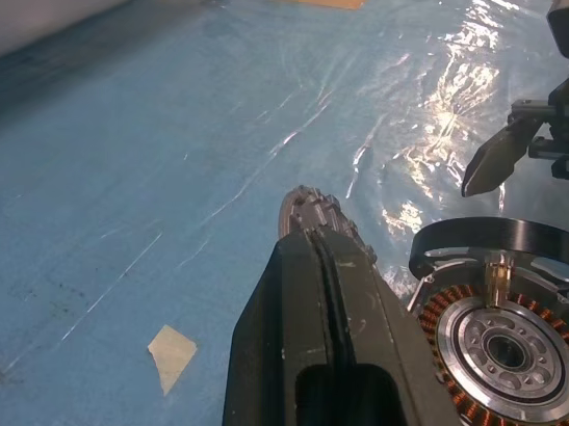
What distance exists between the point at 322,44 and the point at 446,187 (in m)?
0.291

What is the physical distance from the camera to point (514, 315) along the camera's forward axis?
201 mm

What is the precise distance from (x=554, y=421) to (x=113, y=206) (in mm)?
282

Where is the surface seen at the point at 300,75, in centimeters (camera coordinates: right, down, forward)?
(1.7, -15.4, 45.3)

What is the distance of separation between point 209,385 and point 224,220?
118mm

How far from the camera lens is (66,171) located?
327 mm

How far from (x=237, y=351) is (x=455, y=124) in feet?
1.210

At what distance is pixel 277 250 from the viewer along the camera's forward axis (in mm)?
82

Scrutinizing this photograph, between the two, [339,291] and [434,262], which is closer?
[339,291]

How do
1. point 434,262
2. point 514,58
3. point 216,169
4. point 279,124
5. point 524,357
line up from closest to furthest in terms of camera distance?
point 524,357 → point 434,262 → point 216,169 → point 279,124 → point 514,58

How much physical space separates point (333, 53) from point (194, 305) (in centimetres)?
37.7

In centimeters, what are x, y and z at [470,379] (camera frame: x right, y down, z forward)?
(8.0, 7.2, 17.9)

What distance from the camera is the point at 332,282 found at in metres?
0.074

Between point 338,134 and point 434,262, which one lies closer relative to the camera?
point 434,262

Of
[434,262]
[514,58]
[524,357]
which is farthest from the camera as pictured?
[514,58]

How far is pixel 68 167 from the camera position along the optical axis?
0.331m

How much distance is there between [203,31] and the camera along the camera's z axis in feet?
1.796

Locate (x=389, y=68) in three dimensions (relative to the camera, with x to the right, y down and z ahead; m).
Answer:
(0.119, -0.165, 0.465)

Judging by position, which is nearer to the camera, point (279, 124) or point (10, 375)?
point (10, 375)

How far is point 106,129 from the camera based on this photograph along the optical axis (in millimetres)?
375

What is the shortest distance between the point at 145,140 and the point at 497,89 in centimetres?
35.7

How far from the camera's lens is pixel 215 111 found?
0.396 meters

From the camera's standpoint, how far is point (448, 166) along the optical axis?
1.093ft
